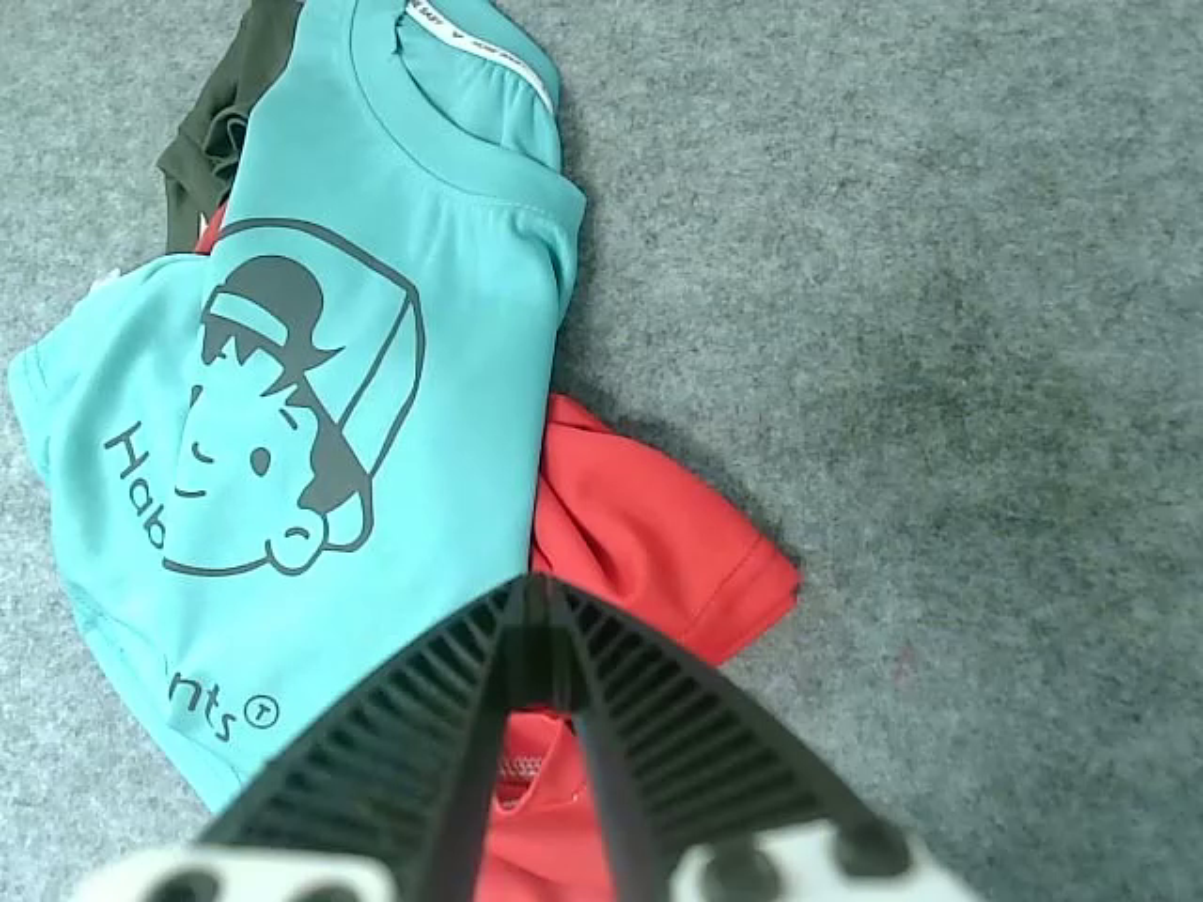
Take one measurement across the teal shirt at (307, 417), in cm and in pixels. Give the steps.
True span ≈ 27.0 cm
Opposite edges: (103, 668), (551, 119)
Apparent span = sqrt((551 - 103)^2 + (668 - 119)^2) = 709 px
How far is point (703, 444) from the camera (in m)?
0.300
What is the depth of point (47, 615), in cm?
34.1
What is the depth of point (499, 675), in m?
0.113
